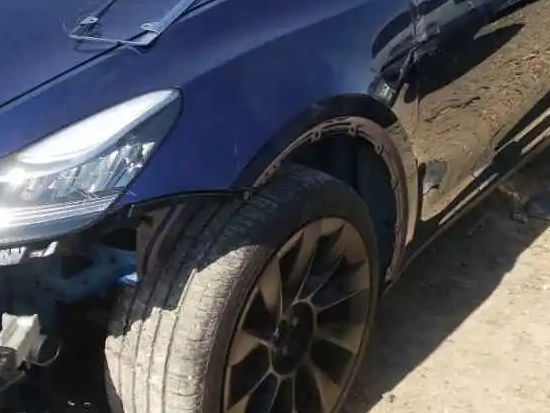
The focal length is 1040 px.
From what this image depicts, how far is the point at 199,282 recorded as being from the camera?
6.96 ft

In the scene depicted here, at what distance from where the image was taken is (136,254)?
217 cm

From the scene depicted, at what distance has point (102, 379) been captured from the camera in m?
2.37

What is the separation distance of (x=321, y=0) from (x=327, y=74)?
0.19 m

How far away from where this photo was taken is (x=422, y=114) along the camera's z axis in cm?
272

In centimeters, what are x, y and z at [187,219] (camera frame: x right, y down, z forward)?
(-18, 3, 214)

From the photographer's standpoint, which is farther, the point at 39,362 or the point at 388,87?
the point at 388,87

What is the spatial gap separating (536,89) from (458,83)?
662 millimetres

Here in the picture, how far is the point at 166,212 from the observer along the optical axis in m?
2.10

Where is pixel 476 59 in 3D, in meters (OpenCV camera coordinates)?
(0.55, -0.41, 2.92)

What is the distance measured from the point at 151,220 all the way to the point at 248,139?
26cm

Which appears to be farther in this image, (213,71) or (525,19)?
(525,19)

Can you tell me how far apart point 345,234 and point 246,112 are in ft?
1.63

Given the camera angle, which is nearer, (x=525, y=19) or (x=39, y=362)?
(x=39, y=362)

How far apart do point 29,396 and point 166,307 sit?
1.11ft

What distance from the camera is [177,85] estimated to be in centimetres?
205

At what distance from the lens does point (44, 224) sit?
184 cm

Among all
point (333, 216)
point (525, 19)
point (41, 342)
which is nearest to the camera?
point (41, 342)

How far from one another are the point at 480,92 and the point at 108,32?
1.27m

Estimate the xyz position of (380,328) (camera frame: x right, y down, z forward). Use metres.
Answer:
(0.32, 0.38, 3.30)

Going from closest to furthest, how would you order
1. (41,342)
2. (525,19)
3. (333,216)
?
1. (41,342)
2. (333,216)
3. (525,19)

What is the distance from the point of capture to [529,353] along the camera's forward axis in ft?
10.7

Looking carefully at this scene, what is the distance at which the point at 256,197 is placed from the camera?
2218mm
